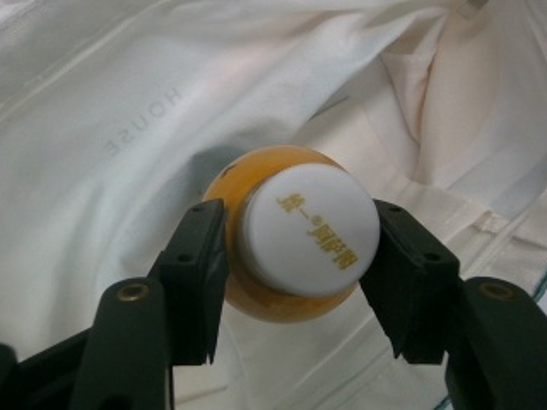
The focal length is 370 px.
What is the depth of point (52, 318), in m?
0.18
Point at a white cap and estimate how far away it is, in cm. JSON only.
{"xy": [310, 241], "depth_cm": 8.8}
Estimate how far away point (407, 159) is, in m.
0.26
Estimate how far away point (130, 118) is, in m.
0.20
